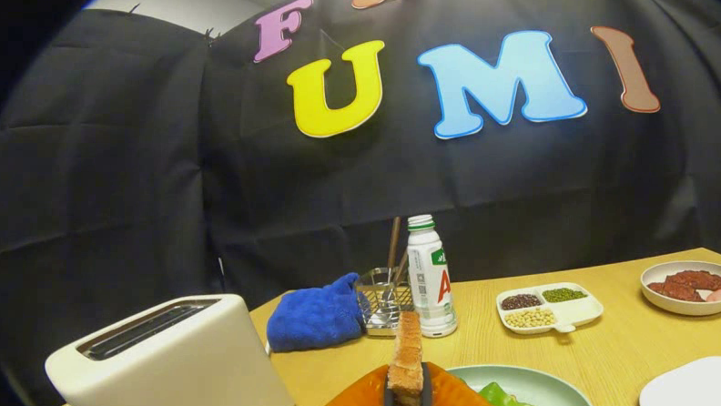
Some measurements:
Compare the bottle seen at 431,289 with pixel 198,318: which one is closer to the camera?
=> pixel 198,318
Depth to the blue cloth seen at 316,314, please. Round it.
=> 45 cm
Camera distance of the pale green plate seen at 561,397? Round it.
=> 16 cm
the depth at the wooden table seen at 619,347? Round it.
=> 21 cm
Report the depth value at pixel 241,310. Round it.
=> 23 cm
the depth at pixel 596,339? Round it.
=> 25 cm
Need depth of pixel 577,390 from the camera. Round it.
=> 15 cm
